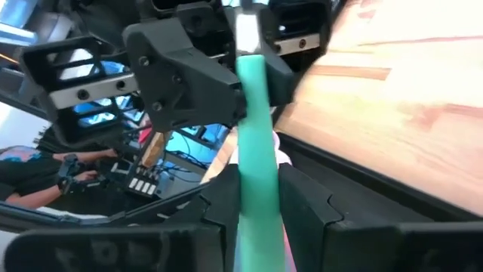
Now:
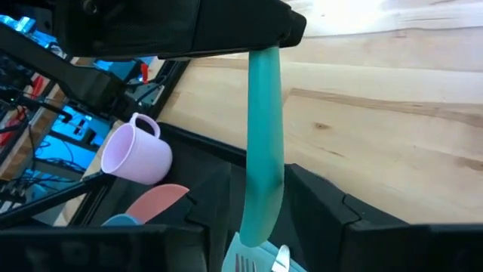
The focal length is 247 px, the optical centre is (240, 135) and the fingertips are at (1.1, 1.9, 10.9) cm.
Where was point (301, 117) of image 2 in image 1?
[464, 141]
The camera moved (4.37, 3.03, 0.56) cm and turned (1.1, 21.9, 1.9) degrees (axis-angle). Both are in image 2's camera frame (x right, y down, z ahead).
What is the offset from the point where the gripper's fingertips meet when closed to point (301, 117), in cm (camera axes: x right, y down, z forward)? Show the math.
Same point in image 1: (464, 141)
Lens distortion: small
Corrected for the turn = (464, 141) rotated by (-1.1, -21.9, -1.9) degrees = (332, 140)
Shift in x = 332 - 301 = 31 px
Pixels from centre = 332 - 240 = 92 px
Depth = (focal length * move right - pixels from centre * move ahead) / shift = (247 * 4.37 - 92 * 0.56) / 31 = (1079.39 - 51.52) / 31 = 1027.87 / 31 = 33.2 cm
Right of the camera = (x - centre x) * depth / focal length = (301 - 240) * 33.2 / 247 = 8.2 cm
Down from the camera = (y - centre y) * depth / focal length = (117 - 135) * 33.2 / 247 = -2.4 cm
Offset = (right, down, depth) - fingertips = (8.2, -2.4, 33.2) - (1.1, 1.9, 10.9) = (7.1, -4.3, 22.3) cm
Would closing now pinch that exact spot? no
